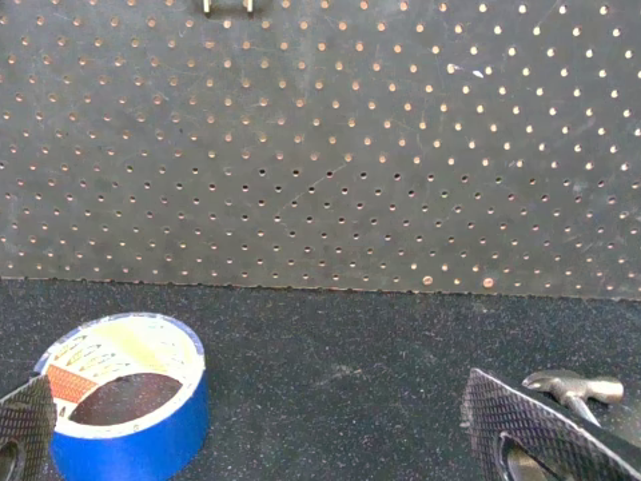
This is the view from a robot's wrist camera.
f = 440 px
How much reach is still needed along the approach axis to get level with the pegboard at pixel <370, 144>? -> Projected onto the approach axis, the distance from the fingertips to the pegboard comes to 248 millimetres.
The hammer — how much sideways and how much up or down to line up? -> Lining the jaws up with the hammer requires a translation of 195 millimetres to the right and 139 millimetres down.
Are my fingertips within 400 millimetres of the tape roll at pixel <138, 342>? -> Yes.
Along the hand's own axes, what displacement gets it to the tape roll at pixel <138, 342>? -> The hand-frame displacement from the fingertips to the tape roll at pixel <138, 342> is 81 millimetres to the left, 115 millimetres down and 143 millimetres forward.
